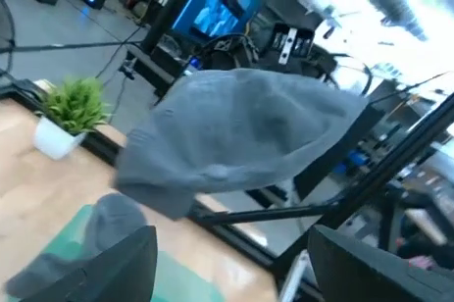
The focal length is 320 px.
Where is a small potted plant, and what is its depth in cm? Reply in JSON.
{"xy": [74, 106], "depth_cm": 54.1}
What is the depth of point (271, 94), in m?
0.263
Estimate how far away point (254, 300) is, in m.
0.663
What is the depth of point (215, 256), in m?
0.695
